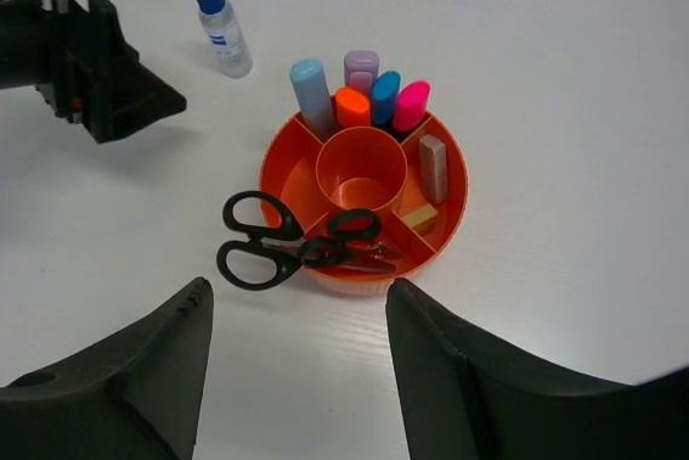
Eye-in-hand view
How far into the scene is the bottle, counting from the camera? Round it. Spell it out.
Forty-one centimetres.
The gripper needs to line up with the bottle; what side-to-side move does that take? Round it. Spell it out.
Seven centimetres to the left.
